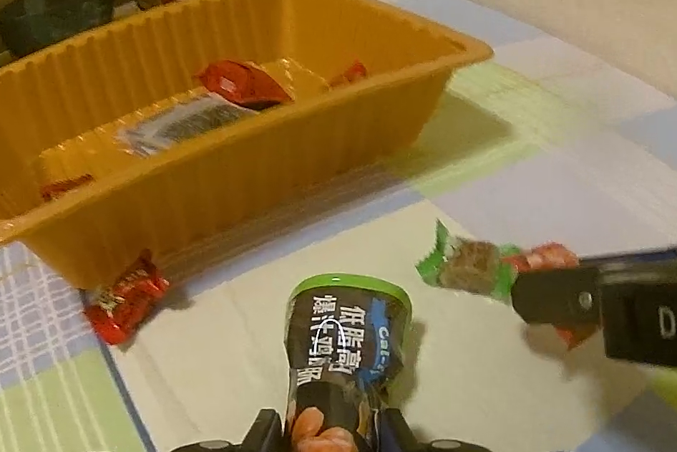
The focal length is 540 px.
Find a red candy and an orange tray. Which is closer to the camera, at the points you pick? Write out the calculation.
Red candy: at (117, 311), depth ≈ 21.0 cm
Orange tray: at (46, 117), depth ≈ 31.5 cm
Compare the depths: 21.0 < 31.5
Closer to the camera: red candy
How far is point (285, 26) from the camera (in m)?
0.38
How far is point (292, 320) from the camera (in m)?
0.18
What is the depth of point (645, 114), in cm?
35.4
